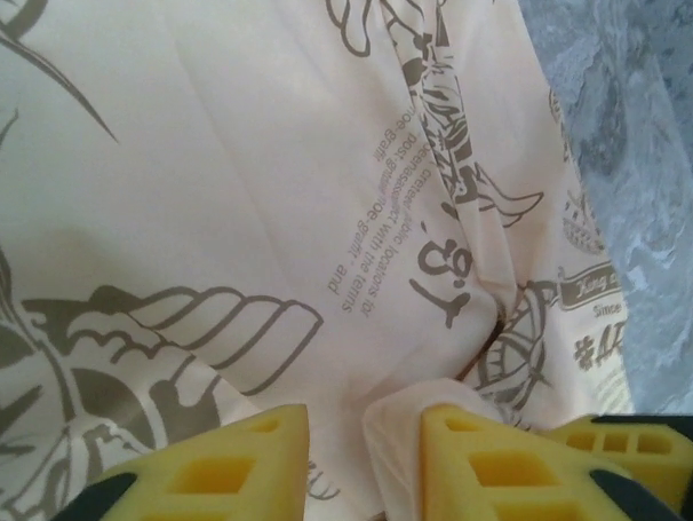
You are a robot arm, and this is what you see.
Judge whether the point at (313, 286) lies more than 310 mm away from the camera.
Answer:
no
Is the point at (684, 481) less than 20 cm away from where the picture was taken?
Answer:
yes
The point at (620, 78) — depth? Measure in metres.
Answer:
Its depth is about 0.380 m.
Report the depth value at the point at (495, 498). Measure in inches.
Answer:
The depth is 2.3 in.
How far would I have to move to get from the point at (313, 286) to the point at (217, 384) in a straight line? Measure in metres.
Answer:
I'd say 0.043 m.
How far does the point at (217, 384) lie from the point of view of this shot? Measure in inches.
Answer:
The camera is 5.2 in from the point at (217, 384).
